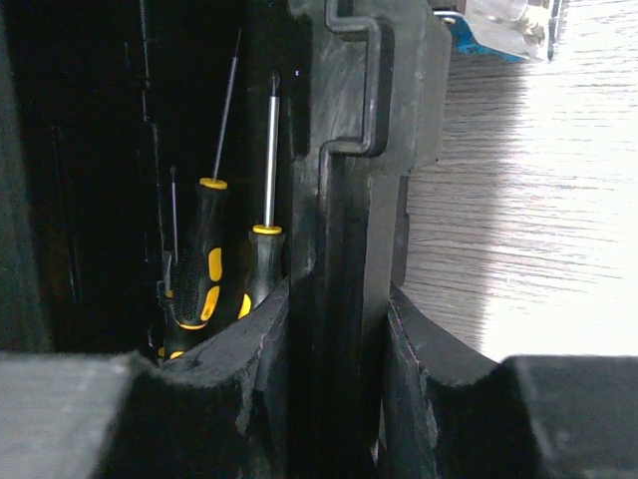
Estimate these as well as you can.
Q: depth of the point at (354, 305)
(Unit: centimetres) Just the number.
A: 10.3
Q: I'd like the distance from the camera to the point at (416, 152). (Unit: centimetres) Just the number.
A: 9.3
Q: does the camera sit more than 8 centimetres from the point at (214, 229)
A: yes
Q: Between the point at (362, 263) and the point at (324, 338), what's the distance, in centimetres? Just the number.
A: 2.1
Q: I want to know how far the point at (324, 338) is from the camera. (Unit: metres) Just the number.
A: 0.106
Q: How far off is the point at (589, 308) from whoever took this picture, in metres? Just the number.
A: 0.159
